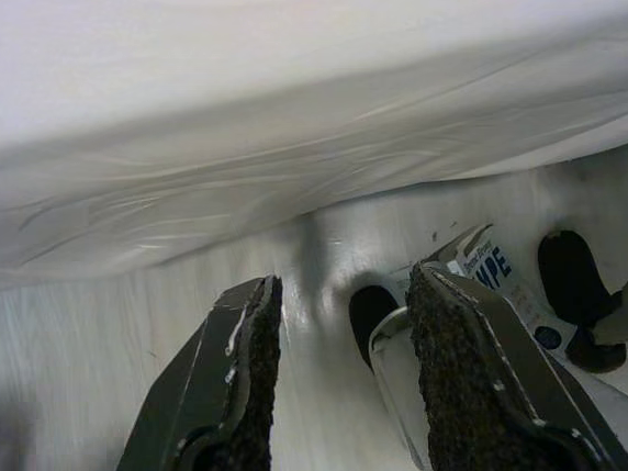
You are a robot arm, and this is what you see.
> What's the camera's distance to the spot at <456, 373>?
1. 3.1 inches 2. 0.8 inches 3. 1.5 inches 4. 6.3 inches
1
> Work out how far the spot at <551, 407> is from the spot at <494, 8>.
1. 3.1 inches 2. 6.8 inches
2
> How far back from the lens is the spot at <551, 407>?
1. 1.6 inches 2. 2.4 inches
2
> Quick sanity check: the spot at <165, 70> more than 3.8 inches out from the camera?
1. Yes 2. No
1
